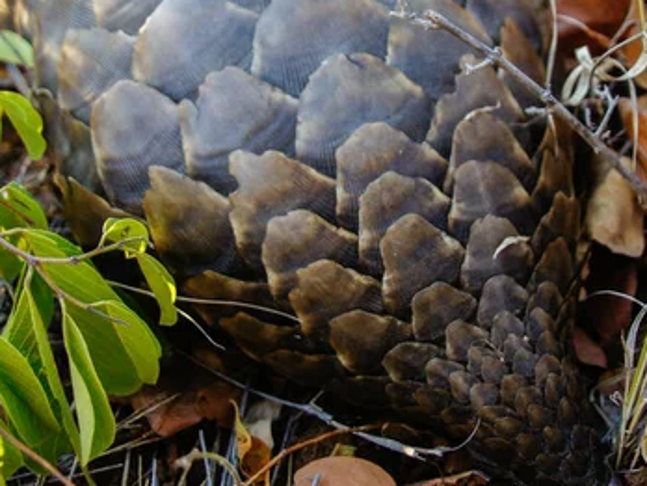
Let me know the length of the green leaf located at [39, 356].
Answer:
Roughly 7.8 cm
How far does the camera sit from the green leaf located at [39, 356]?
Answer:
Roughly 69.9 cm
